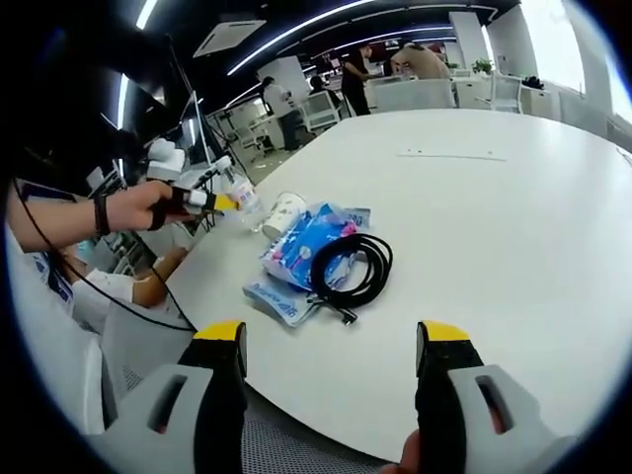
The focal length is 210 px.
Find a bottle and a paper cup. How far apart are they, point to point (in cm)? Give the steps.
Bottle: at (238, 187), depth: about 38.6 cm
Paper cup: at (288, 207), depth: about 37.0 cm
Difference in the image plane: about 11.8 cm
Depth difference = 38.6 - 37.0 = 1.6 cm
Straight-line distance = sqrt(difference in the image plane^2 + depth difference^2) = sqrt(11.8^2 + 1.6^2) = 11.9 cm
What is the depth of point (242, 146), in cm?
440.5
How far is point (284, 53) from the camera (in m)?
3.620
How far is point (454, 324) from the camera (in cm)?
17.7
